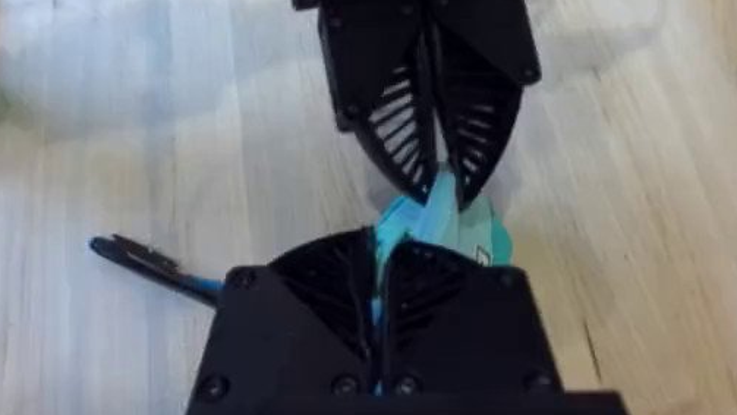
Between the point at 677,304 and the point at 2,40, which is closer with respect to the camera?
the point at 677,304

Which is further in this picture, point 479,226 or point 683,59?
point 683,59

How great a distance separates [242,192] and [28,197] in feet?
0.480

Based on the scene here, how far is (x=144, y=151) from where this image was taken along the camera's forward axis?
36.2 centimetres

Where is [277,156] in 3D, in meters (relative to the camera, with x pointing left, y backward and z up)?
(0.059, -0.351, 0.034)

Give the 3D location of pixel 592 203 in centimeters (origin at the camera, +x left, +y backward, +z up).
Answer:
(-13.5, -32.1, 0.3)

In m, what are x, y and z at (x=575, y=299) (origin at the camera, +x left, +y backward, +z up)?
(-0.117, -0.304, -0.052)

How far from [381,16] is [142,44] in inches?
9.71

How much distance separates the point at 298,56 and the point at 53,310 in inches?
8.91

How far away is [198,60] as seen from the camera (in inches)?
15.01

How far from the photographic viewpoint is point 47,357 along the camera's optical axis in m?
0.323

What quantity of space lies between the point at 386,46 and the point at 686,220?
21.6 centimetres

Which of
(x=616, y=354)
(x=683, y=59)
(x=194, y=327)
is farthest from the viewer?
(x=683, y=59)

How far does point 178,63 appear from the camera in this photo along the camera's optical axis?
15.06 inches

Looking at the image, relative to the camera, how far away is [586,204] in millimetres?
321

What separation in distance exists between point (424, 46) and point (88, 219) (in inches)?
9.91

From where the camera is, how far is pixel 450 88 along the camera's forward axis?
0.228 m

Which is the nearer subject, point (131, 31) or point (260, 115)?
point (260, 115)

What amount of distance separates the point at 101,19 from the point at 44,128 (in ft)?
0.307

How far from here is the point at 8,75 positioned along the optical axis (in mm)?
393

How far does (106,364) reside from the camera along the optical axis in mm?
318

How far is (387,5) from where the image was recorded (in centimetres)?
21.8

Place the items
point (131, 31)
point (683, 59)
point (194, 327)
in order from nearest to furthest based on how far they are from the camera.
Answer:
point (194, 327), point (683, 59), point (131, 31)
